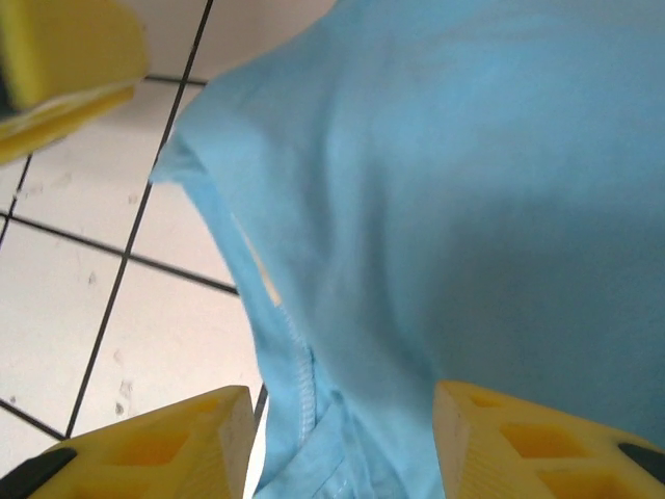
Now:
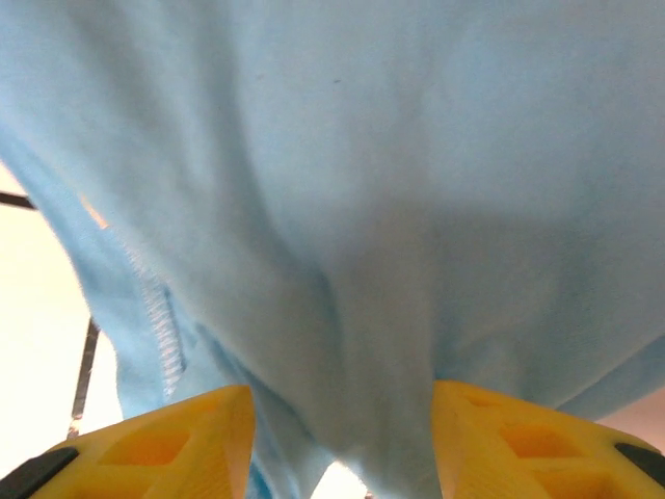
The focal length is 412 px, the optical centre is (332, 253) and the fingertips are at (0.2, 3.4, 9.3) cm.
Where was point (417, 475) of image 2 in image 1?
out of view
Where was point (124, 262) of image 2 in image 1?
[286, 332]
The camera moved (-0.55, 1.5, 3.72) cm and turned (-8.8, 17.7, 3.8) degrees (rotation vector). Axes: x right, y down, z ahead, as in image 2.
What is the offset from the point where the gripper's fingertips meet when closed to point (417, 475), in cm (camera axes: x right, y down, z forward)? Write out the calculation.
In image 1: out of view, so can't triangulate
Estimated depth ≈ 11.2 cm
Right of the camera = (x - centre x) · depth / focal length = (417 - 332) · 11.2 / 412 = 2.3 cm
Down from the camera = (y - centre y) · depth / focal length = (475 - 253) · 11.2 / 412 = 6.0 cm
From the fingertips = (right, down, depth) - fingertips = (2.3, 6.0, 11.2) - (0.2, 3.4, 9.3) = (2.1, 2.6, 1.9) cm
Between the fingers? no
